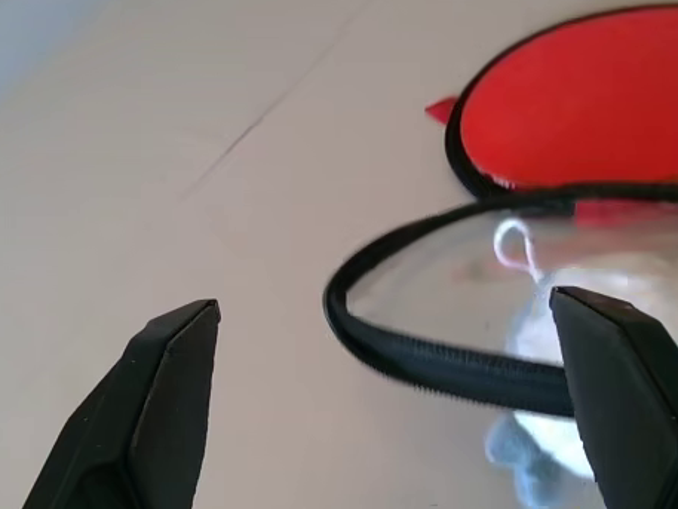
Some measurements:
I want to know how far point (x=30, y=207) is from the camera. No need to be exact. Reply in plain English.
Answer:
22 in, roughly.
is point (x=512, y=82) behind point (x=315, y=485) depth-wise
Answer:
Yes
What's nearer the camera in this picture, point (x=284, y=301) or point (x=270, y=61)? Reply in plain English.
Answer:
Going with point (x=284, y=301).
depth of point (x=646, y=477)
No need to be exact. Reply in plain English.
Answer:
Point (x=646, y=477) sits about 3 in away.
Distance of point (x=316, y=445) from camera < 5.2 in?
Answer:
No
